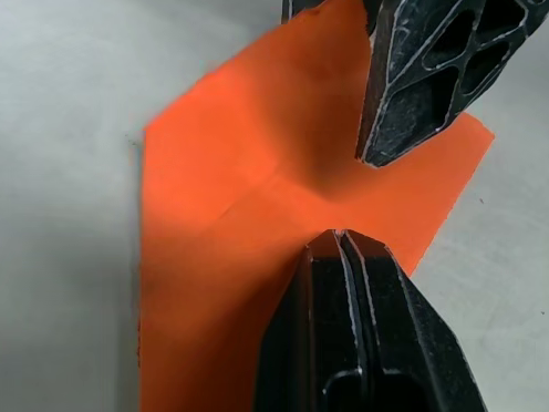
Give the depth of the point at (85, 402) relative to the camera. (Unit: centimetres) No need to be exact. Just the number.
8

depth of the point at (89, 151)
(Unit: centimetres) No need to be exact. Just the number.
11

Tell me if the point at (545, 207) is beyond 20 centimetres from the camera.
No

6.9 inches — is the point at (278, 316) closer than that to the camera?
Yes

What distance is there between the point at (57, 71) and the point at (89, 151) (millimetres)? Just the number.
30

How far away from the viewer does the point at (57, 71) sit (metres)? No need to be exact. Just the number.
0.13

